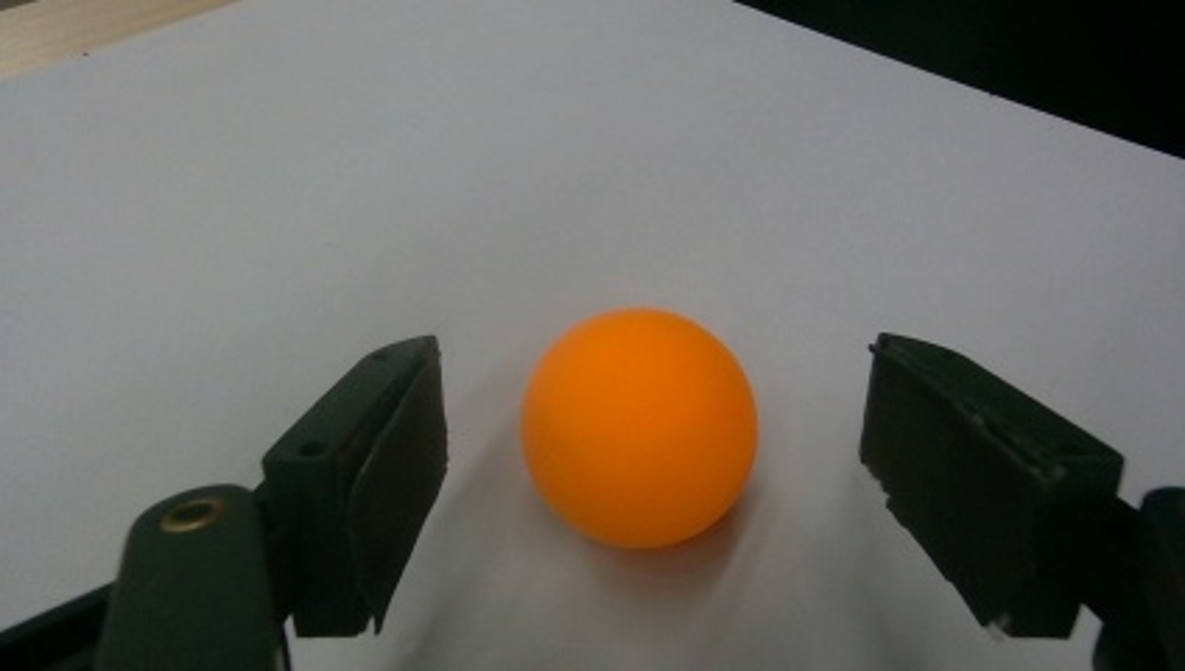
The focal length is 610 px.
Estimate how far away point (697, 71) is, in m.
0.22
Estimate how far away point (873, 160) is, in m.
0.19
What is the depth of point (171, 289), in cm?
14.2
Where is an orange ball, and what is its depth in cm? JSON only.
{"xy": [638, 426], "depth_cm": 8.7}
